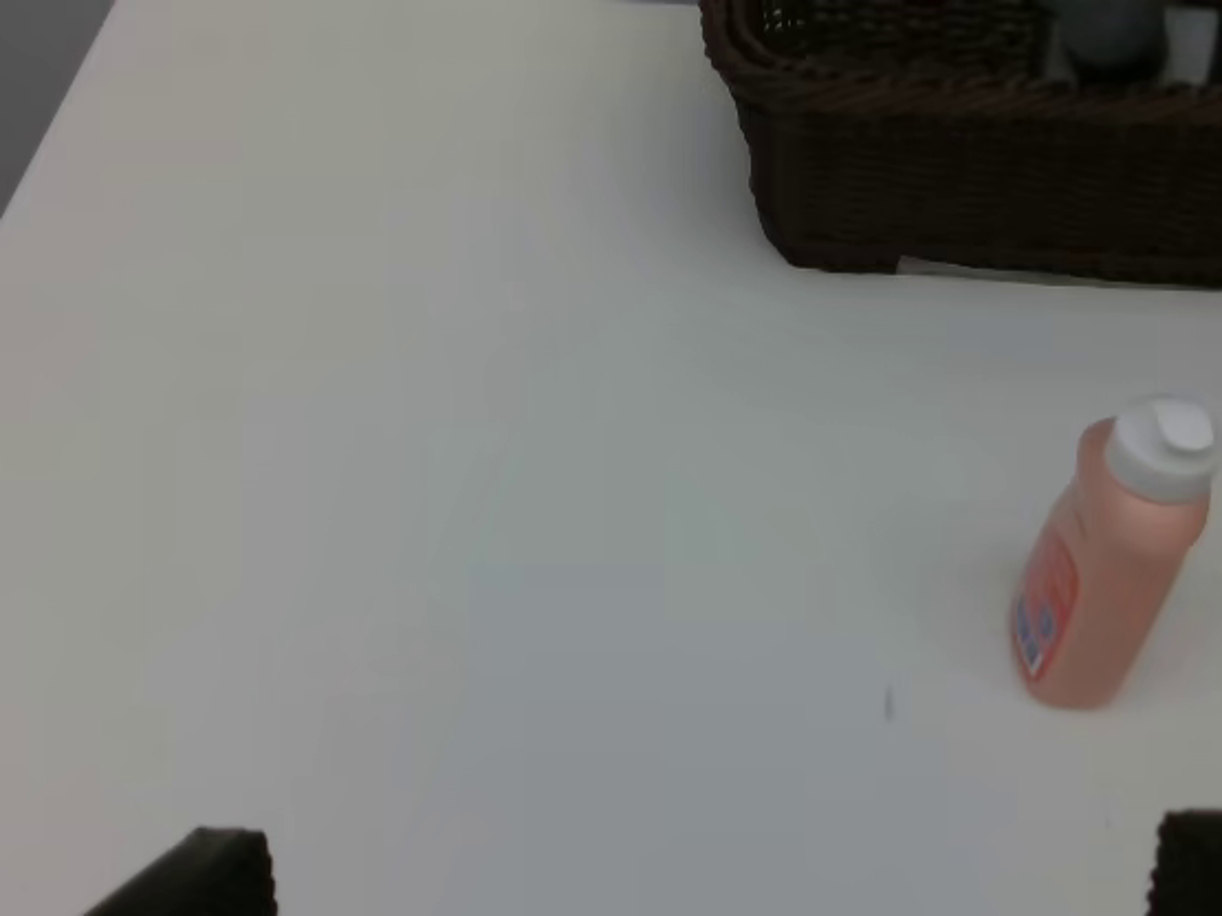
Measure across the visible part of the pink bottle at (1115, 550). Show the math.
Real size: about 3.9 cm
Endpoints: (1048, 521), (1175, 576)
Size in the image = sqrt((1175 - 1048)^2 + (576 - 521)^2) = 138 px
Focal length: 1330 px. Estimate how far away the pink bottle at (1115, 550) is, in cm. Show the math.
Depth = focal length * real size / size in the image = 1330 * 3.9 / 138 = 37.6 cm
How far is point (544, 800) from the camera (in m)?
0.391
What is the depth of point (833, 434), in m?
0.481
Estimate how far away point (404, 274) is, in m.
0.529
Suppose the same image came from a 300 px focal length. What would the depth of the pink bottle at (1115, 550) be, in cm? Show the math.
Depth = focal length * real size / size in the image = 300 * 3.9 / 138 = 8.5 cm
